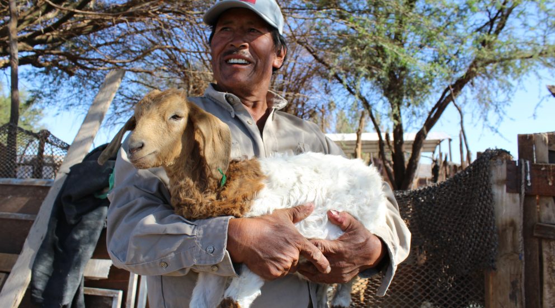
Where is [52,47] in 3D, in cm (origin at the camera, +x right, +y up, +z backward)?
(-500, 237, -891)

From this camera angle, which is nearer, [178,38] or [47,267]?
[47,267]

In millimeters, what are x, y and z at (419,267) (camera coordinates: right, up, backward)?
(1283, -1021, -3615)

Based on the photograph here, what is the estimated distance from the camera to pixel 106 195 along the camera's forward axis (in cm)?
383

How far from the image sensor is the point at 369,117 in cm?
1236

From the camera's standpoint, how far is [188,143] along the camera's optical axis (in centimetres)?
212

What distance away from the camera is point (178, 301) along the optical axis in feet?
6.65

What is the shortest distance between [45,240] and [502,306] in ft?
12.9

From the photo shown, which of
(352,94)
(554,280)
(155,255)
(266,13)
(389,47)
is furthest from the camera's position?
(352,94)

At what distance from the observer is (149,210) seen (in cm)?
192

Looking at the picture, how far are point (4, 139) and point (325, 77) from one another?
7.30 metres

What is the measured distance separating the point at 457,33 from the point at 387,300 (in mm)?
7479

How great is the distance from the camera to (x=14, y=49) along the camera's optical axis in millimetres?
5844

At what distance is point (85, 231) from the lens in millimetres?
3699

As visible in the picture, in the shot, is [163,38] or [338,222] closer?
[338,222]

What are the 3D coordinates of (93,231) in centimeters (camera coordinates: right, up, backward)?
(-171, -72, -373)

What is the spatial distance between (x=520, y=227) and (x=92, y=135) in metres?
4.17

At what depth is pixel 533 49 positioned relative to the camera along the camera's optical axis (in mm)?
9516

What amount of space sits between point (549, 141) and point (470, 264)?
1159 millimetres

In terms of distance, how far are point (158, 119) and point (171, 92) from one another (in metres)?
0.18

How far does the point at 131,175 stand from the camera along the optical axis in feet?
6.63

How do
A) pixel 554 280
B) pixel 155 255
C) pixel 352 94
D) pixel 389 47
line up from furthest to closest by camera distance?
pixel 352 94 → pixel 389 47 → pixel 554 280 → pixel 155 255

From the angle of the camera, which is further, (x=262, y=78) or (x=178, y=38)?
(x=178, y=38)
